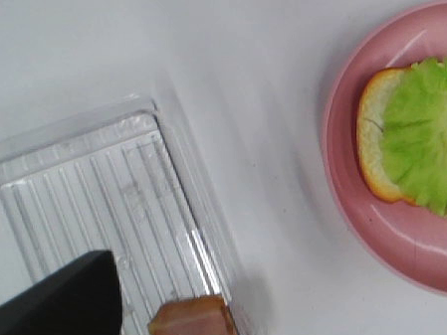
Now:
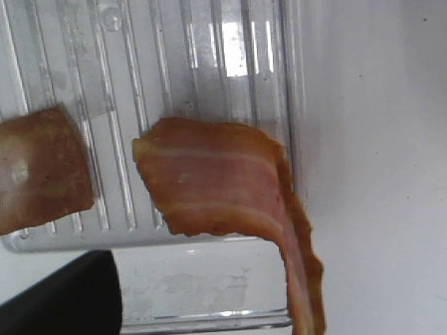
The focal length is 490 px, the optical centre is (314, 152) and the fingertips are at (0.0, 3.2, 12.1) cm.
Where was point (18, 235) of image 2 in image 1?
out of view
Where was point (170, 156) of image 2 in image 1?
[170, 327]
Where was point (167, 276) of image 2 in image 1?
out of view
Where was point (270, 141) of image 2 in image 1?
[220, 300]
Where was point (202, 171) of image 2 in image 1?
[189, 330]
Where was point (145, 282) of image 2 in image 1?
out of view
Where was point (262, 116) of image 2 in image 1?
[214, 287]
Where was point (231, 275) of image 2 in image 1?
out of view
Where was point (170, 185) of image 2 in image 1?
out of view
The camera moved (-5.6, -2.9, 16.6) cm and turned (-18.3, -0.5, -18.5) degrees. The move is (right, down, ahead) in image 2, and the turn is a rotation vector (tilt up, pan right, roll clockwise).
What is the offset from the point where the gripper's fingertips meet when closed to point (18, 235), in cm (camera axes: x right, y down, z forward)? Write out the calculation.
Match in image 1: out of view, so can't triangulate
Estimated depth ≈ 20.4 cm
Right of the camera = (x − centre x) × depth / focal length = (18 − 314) × 20.4 / 490 = -12.3 cm
Down from the camera = (y − centre y) × depth / focal length = (235 − 152) × 20.4 / 490 = 3.5 cm
Offset = (right, down, depth) − fingertips = (-12.3, 3.5, 20.4) − (0.0, 3.2, 12.1) = (-12.3, 0.3, 8.3) cm
Between the fingers? no
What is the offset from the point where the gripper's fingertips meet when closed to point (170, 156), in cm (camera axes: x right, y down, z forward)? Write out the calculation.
Match in image 1: (170, 327)
Lens distortion: small
Without the rotation = (170, 327) rotated by (18.3, 0.5, 18.5) degrees = (159, 115)
Parallax in y = 115 − 156 = -41 px
Pixels from centre = 115 − 152 = -37 px
Depth = (focal length × move down − pixels from centre × move ahead) / parallax = (490 × (-2.9) − (-37) × 16.6) / (-41) = (-1421 − (-614.2)) / (-41) = -806.8 / (-41) = 19.7 cm
Right of the camera = (x − centre x) × depth / focal length = (170 − 314) × 19.7 / 490 = -5.8 cm
Down from the camera = (y − centre y) × depth / focal length = (156 − 152) × 19.7 / 490 = 0.2 cm
Offset = (right, down, depth) − fingertips = (-5.8, 0.2, 19.7) − (0.0, 3.2, 12.1) = (-5.8, -3.0, 7.6) cm
Between the fingers? no
